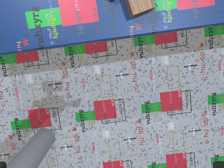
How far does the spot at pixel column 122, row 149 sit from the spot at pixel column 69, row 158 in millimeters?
~251 millimeters
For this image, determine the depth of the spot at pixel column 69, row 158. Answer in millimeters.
The spot at pixel column 69, row 158 sits about 999 millimeters away.
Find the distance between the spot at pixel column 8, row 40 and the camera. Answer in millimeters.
That's 300 millimeters.
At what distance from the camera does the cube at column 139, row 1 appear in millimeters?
Depth: 265 millimeters.
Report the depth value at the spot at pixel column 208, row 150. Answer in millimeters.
Maybe 994 millimeters.
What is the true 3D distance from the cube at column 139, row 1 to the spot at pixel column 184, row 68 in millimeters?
732 millimeters or so.
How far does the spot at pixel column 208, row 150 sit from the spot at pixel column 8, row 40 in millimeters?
That's roughly 984 millimeters.
